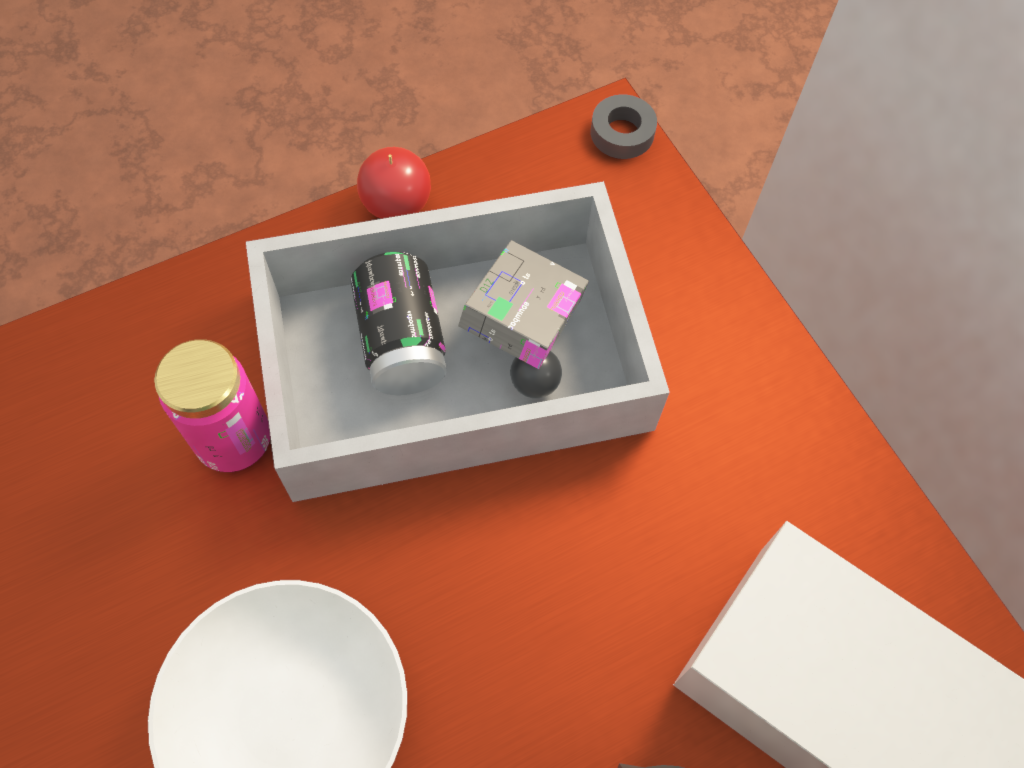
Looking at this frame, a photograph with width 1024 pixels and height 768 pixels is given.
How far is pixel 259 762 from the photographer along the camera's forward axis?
726 millimetres

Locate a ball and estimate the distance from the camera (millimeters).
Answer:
[535,377], 819 millimeters

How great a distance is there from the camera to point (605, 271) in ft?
2.83

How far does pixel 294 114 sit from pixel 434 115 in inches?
10.27

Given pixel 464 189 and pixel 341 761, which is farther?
pixel 464 189

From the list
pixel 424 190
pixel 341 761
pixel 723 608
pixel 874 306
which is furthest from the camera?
pixel 874 306

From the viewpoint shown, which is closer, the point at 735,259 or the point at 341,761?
the point at 341,761

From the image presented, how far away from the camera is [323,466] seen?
0.76 meters

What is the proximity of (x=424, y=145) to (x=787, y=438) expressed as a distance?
120.9cm

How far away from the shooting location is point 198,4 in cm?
201.9

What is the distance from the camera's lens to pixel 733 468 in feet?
2.73

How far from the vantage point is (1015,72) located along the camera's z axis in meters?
0.92

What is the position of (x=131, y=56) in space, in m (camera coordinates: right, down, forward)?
(-0.729, -0.627, 1.958)

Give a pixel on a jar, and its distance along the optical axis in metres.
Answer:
(213, 405), 0.718 metres

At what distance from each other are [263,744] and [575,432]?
1.071 feet

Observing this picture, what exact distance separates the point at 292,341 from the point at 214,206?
1042mm

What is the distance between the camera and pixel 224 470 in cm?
81.4

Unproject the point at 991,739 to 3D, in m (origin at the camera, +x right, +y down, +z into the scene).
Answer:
(0.317, 0.235, 0.675)

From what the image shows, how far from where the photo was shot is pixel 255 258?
32.36 inches
